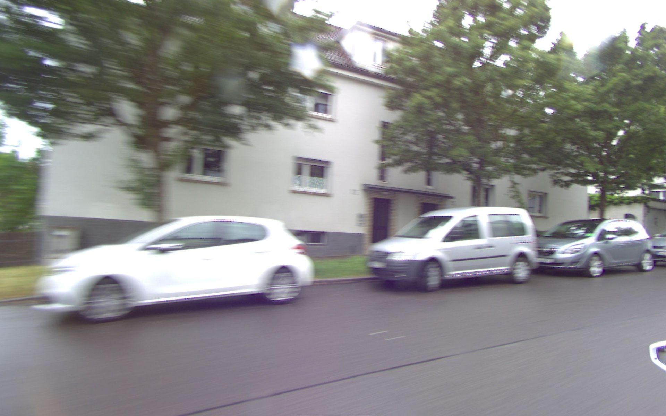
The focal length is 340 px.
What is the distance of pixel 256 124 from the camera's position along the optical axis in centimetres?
925

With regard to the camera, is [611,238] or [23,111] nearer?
[23,111]

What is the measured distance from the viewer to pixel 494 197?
16.6 metres

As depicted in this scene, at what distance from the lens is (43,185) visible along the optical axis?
11100 millimetres

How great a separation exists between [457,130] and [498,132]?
16.1 feet

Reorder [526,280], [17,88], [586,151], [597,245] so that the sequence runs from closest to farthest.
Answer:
1. [17,88]
2. [526,280]
3. [597,245]
4. [586,151]

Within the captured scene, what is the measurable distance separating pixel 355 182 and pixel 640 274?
9.03m

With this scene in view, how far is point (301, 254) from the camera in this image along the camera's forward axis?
618cm

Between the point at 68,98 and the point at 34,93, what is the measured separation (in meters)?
0.58

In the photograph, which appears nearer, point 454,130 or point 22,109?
point 22,109

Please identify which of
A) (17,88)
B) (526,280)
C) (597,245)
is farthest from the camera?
(597,245)

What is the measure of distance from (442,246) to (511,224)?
7.36ft

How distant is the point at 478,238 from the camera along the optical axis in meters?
7.79

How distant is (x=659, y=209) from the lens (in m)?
23.1

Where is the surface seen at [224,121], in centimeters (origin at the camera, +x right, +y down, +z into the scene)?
(-271, -208, 832)

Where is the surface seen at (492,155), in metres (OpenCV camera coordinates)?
(5.08, -1.71, 11.04)

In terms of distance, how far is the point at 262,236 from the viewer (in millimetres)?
5844

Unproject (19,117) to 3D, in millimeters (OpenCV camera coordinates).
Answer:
(-6737, -1922, 7288)

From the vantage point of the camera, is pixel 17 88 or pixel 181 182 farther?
pixel 181 182

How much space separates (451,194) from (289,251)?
35.5 ft

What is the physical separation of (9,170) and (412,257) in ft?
39.6

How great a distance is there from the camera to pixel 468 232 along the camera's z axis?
26.8ft

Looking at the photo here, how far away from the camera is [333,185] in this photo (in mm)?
13188
